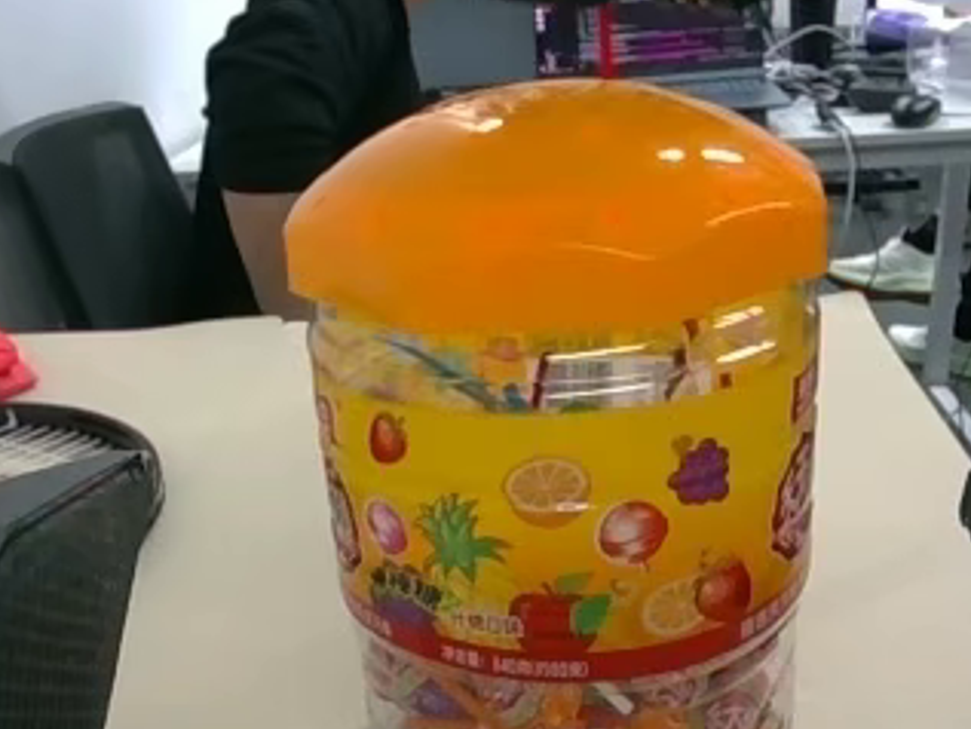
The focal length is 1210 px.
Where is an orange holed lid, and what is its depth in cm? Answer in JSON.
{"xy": [528, 206], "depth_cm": 26.4}
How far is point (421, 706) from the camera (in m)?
0.325
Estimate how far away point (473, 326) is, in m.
0.272
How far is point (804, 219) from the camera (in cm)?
26.3
